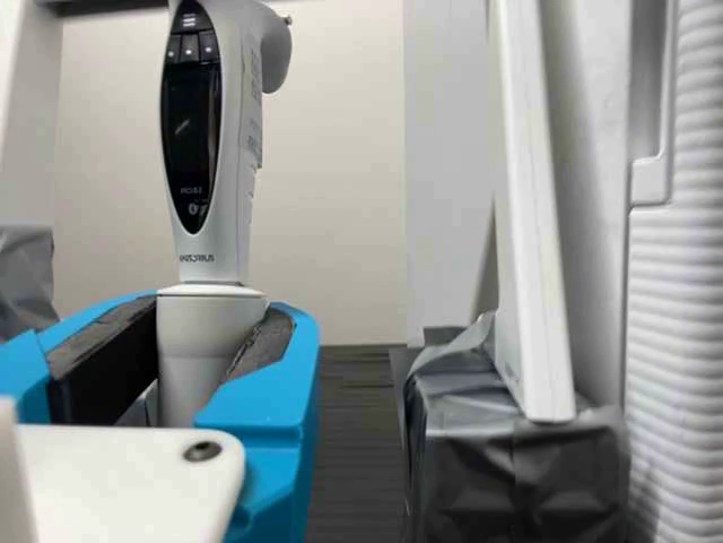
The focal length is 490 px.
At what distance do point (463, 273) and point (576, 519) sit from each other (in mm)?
187

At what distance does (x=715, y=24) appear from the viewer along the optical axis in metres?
0.183

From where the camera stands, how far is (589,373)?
257mm

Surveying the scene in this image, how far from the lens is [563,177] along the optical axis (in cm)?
26.9

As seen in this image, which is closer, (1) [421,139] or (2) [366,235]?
(1) [421,139]

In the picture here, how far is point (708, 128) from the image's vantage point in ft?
0.618

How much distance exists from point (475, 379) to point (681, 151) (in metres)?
0.139

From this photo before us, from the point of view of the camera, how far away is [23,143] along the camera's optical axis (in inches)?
10.71

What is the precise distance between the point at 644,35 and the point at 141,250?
0.922m

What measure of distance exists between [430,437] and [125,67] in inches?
37.71

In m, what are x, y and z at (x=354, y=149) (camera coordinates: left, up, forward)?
(0.013, 0.227, 0.910)

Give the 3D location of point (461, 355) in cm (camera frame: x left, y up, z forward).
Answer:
(-5.8, -4.8, 28.4)

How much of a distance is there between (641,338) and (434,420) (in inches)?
3.87

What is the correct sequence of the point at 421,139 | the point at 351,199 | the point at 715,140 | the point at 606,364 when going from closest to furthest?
1. the point at 715,140
2. the point at 606,364
3. the point at 421,139
4. the point at 351,199

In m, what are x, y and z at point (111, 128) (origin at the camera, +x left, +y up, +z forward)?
(0.472, 0.273, 0.943)

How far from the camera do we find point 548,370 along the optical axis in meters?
0.213

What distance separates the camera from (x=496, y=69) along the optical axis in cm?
24.0

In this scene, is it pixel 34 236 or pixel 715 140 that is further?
pixel 34 236

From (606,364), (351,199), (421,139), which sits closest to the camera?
(606,364)

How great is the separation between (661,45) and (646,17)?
0.053ft

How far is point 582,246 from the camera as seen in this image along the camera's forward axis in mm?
256

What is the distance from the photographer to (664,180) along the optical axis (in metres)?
0.204
